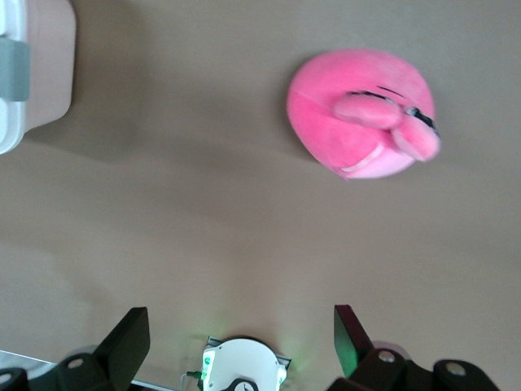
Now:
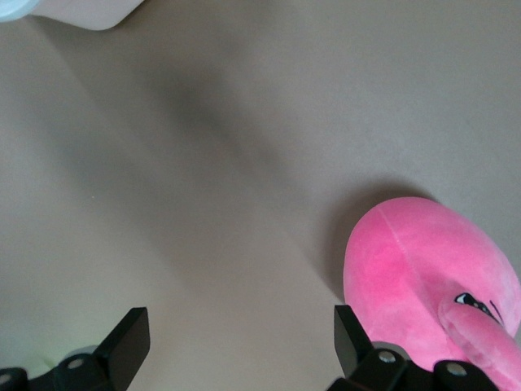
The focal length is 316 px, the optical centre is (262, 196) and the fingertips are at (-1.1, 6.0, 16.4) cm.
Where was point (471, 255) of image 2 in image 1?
[348, 69]
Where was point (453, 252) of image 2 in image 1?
[335, 75]
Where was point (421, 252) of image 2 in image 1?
[318, 90]
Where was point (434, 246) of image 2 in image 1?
[322, 81]
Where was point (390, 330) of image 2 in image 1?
[334, 149]
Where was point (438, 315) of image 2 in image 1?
[342, 118]
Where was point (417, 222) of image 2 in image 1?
[309, 75]
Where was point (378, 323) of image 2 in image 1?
[328, 151]
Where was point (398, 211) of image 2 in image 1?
[297, 77]
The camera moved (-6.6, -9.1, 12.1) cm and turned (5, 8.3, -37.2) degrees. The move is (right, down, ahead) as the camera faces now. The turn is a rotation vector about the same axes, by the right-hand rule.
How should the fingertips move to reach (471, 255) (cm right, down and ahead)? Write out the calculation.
Same point in image 1: (348, 69)
Lens distortion: small
With the camera's turn undone = (348, 69) rotated by (-5, -8.3, 37.2) degrees = (349, 161)
Shift in x = 349 − 471 = -122 px
Pixels from centre = 349 − 262 = 87 px
Depth = (focal length × move right − pixels from centre × move ahead) ÷ shift = (316 × (-6.6) − 87 × 12.1) ÷ (-122) = (-2085.6 − 1052.7) ÷ (-122) = -3138.3 ÷ (-122) = 25.7 cm
Right of the camera ≈ 17.2 cm
Down from the camera ≈ 4.8 cm
From the fingertips = (right, down, depth) − fingertips = (17.2, 4.8, 25.7) − (-1.1, 6.0, 16.4) = (18.3, -1.2, 9.3) cm
Would the fingertips close on that exact spot? no
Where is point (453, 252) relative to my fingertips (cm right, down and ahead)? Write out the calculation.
Same point in image 1: (335, 75)
Lens distortion: small
With the camera's turn undone = (335, 75) rotated by (-5, -8.3, 37.2) degrees = (336, 158)
Shift in x = 336 − 453 = -117 px
Pixels from centre = 336 − 262 = 74 px
Depth = (focal length × move right − pixels from centre × move ahead) ÷ shift = (316 × (-6.6) − 74 × 12.1) ÷ (-117) = (-2085.6 − 895.4) ÷ (-117) = -2981 ÷ (-117) = 25.5 cm
Right of the camera ≈ 15.6 cm
Down from the camera ≈ 4.5 cm
From the fingertips = (right, down, depth) − fingertips = (15.6, 4.5, 25.5) − (-1.1, 6.0, 16.4) = (16.7, -1.5, 9.1) cm
Would the fingertips close on that exact spot? no
